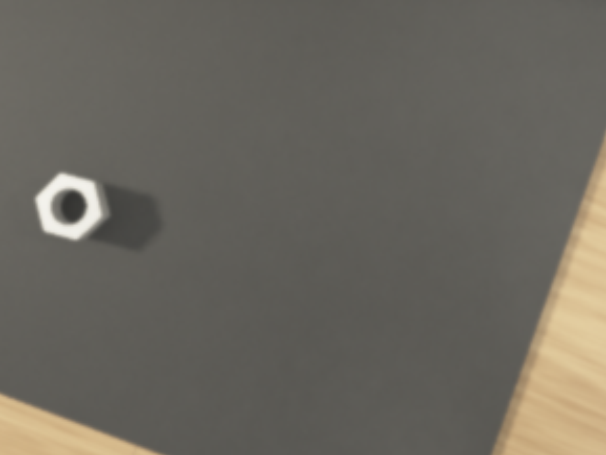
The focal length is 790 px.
(1) If you measured straight from the spot at pixel (154, 282) to the nut at (55, 214) with a ruler, what would you get (millimeters)?
Solution: 20 mm.
(2) does the spot at pixel (208, 110) exceed 300 mm in distance from the camera
(A) No (B) Yes
Solution: A
(3) Give me the depth of the nut at (55, 214).
(A) 67 mm (B) 132 mm
Solution: B
(4) Estimate the camera's range to the spot at pixel (565, 164).
(A) 132 mm (B) 72 mm
Solution: A
(5) Determine the distance from the spot at pixel (493, 248) to the spot at pixel (565, 164). I need it in millimeters.
Solution: 19 mm.
(6) How far off is the spot at pixel (137, 53) from the spot at pixel (208, 110) (millimeters)?
Solution: 16 mm.
